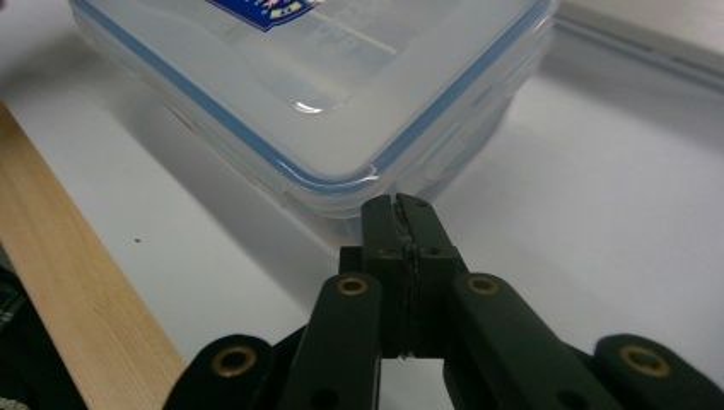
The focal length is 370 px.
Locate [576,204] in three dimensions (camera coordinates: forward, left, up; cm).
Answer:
(16.4, -9.5, 0.0)

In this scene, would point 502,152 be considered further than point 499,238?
Yes

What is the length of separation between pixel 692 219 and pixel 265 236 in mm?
185

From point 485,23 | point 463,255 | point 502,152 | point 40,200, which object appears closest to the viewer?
point 485,23

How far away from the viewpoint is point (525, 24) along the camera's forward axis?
12.9cm

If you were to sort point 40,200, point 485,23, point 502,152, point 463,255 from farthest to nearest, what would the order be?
point 40,200, point 502,152, point 463,255, point 485,23

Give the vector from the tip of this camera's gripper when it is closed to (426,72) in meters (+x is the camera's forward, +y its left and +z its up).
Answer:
(0.010, -0.013, 0.050)

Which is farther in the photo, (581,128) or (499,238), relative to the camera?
(581,128)

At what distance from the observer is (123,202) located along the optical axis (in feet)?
0.643

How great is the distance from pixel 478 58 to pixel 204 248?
0.144 meters

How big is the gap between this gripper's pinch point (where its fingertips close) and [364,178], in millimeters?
17

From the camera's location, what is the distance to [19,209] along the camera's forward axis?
228 mm

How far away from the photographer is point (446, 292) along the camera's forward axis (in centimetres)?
7.5

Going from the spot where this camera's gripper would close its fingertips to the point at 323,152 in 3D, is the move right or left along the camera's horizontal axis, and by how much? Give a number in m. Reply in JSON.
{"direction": "left", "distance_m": 0.020}

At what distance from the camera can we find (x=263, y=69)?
0.438ft

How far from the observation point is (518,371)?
1.97 inches

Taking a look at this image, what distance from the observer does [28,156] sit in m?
0.249

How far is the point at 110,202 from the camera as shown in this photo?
0.197m

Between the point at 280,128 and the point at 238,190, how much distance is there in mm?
82

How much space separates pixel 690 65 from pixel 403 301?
0.683ft

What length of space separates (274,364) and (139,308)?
0.150 metres

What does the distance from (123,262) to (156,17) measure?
11.3 centimetres

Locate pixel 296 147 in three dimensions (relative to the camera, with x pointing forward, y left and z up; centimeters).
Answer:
(11.5, 2.0, 1.8)

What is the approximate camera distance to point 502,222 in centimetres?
16.4

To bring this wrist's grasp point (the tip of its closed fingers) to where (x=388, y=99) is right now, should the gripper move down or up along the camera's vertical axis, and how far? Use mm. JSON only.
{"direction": "up", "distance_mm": 40}

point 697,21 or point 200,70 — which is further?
point 697,21

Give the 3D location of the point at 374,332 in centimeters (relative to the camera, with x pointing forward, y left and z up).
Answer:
(6.0, -0.2, -2.1)
